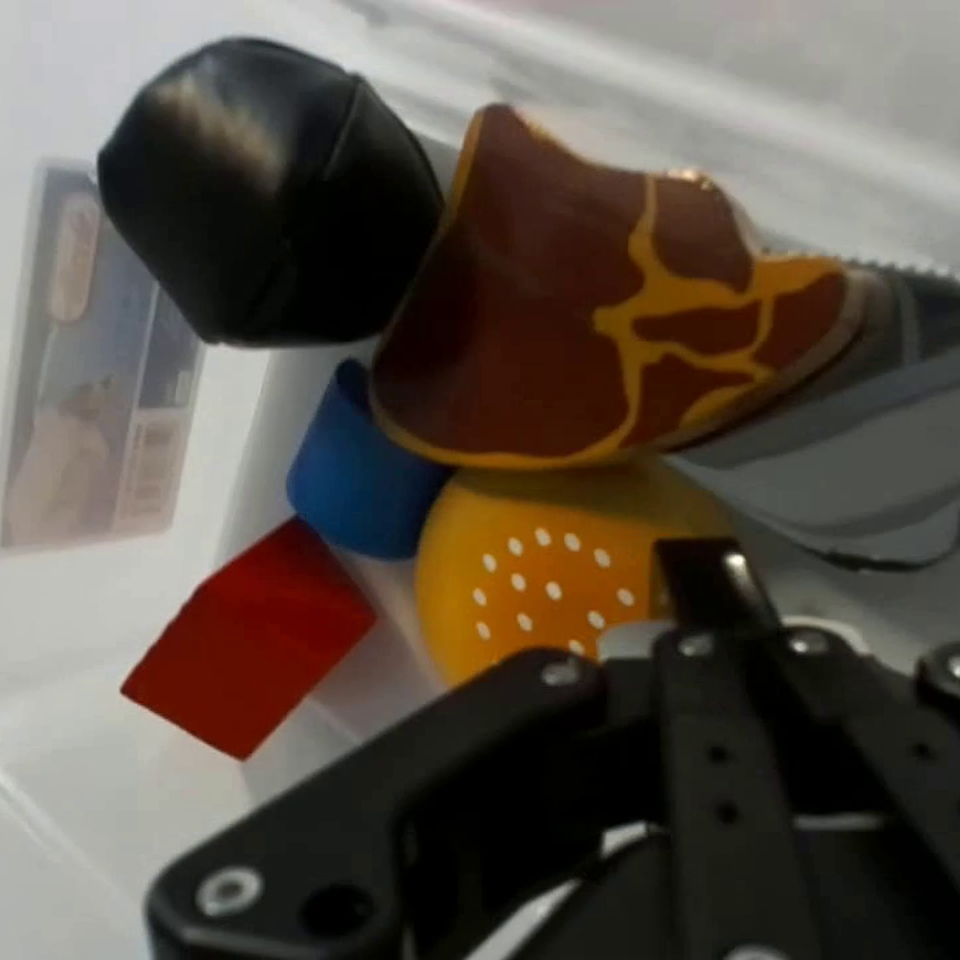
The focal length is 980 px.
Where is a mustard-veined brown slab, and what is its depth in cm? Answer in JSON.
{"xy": [547, 307], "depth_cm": 15.8}
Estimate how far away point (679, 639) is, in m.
0.128
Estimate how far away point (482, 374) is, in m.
0.168
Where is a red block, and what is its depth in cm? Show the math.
Pixel: (251, 640)
Endpoints: (195, 592), (304, 697)
Size in pixels = √((304 - 195)² + (697 - 592)²) = 151 px
Physical size ≈ 3.3 cm
Distance = focal length · physical size / size in pixels = 980 · 3.3 / 151 = 21.4 cm
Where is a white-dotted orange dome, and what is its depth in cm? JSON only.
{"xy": [535, 575], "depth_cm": 17.2}
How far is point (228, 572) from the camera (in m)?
0.204
